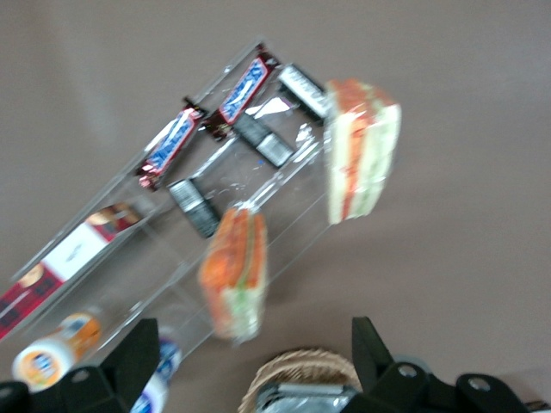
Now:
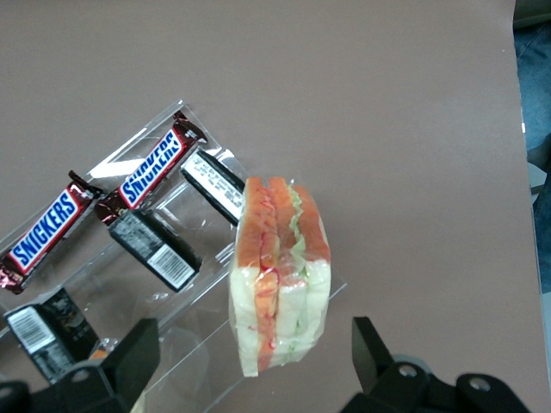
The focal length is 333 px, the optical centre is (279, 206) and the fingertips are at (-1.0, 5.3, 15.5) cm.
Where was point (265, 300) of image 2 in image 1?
[357, 140]
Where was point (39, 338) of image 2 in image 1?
[192, 201]
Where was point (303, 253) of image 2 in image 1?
[381, 104]
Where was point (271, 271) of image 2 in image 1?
[363, 114]
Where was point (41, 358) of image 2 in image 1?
[194, 214]
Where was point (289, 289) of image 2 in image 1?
[373, 127]
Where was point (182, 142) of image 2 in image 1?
[266, 67]
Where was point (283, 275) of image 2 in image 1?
[370, 116]
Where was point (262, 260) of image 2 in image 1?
[356, 108]
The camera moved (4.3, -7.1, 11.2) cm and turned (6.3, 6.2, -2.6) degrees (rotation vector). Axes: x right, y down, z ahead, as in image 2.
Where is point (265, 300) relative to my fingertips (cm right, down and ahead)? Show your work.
In image 1: (357, 140)
Lens distortion: small
Without the rotation = (357, 140) rotated by (-6.3, -6.2, 2.6) degrees = (321, 181)
Parallax in y = 181 − 300 = -119 px
Pixels from centre = 181 − 206 = -25 px
Depth = (focal length × move down − pixels from centre × move ahead) / parallax = (333 × (-7.1) − (-25) × 11.2) / (-119) = (-2364.3 − (-280)) / (-119) = -2084.3 / (-119) = 17.5 cm
Right of the camera = (x − centre x) × depth / focal length = (265 − 279) × 17.5 / 333 = -0.7 cm
Down from the camera = (y − centre y) × depth / focal length = (300 − 206) × 17.5 / 333 = 4.9 cm
Offset = (right, down, depth) − fingertips = (-0.7, 4.9, 17.5) − (-1.0, 5.3, 15.5) = (0.3, -0.4, 2.0) cm
Is that point where the fingertips would close? no
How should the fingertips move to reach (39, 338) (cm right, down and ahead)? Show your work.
In image 1: (192, 201)
Lens distortion: small
Without the rotation = (192, 201) rotated by (-6.3, -6.2, 2.6) degrees = (151, 233)
Parallax in x = 151 − 39 = 112 px
Pixels from centre = 151 − 279 = -128 px
Depth = (focal length × move right − pixels from centre × move ahead) / parallax = (333 × 4.3 − (-128) × 11.2) / 112 = (1431.9 − (-1433.6)) / 112 = 2865.5 / 112 = 25.6 cm
Right of the camera ≈ -18.7 cm
Down from the camera ≈ 10.2 cm
Offset = (right, down, depth) − fingertips = (-18.7, 10.2, 25.6) − (-1.0, 5.3, 15.5) = (-17.7, 4.9, 10.1) cm
Is that point where the fingertips would close? no
